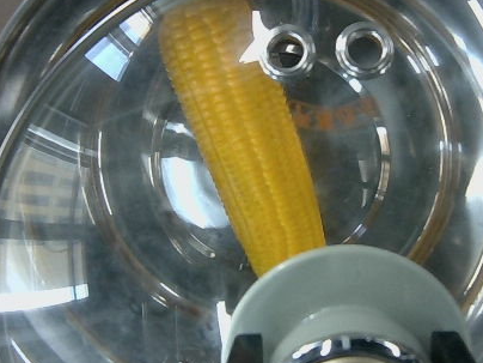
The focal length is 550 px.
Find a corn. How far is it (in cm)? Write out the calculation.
Pixel: (233, 104)
Edges: (200, 148), (290, 112)
Apparent span = sqrt((290 - 200)**2 + (148 - 112)**2) = 97 px
Physical span ~ 4.5 cm
Distance = focal length * physical span / apparent span = 550 * 4.5 / 97 = 25.5 cm
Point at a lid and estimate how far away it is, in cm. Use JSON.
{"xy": [289, 98], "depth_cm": 26.0}
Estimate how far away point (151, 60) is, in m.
0.211
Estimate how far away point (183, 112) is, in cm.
24.1
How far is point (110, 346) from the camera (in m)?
0.230
